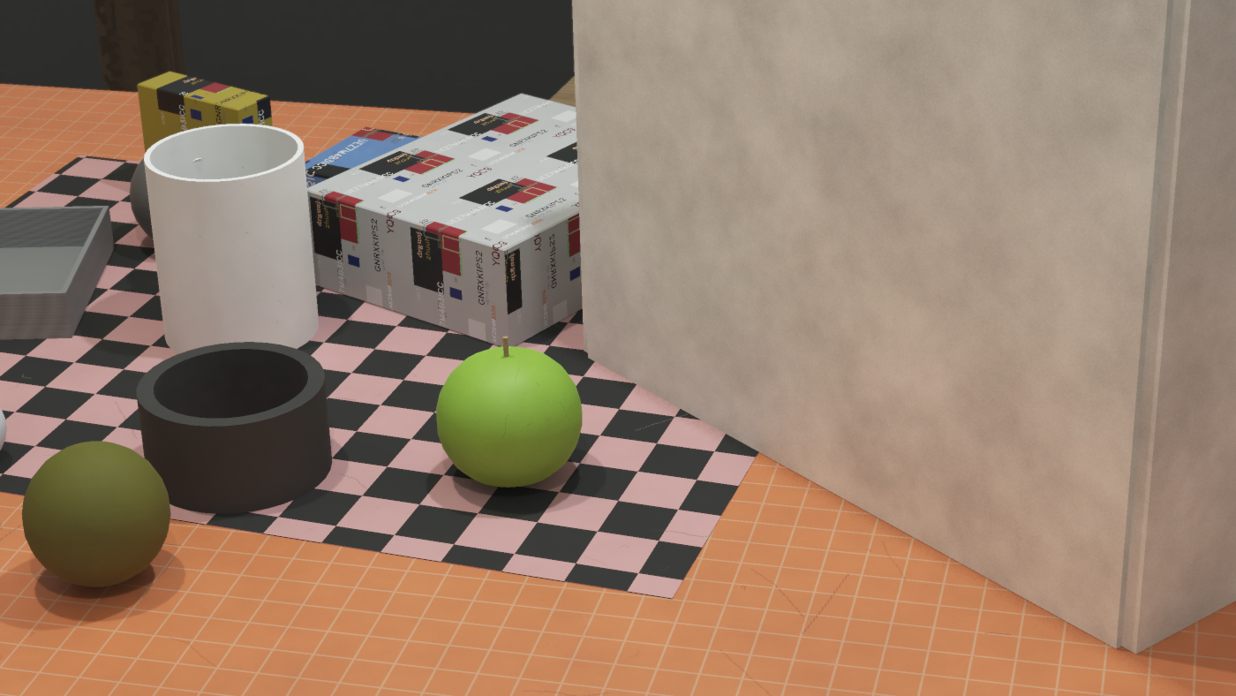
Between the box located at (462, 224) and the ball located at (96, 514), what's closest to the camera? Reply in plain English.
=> I'd say the ball.
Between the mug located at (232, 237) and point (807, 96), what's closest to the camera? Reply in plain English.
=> I'd say point (807, 96).
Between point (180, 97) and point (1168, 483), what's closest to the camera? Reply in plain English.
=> I'd say point (1168, 483).
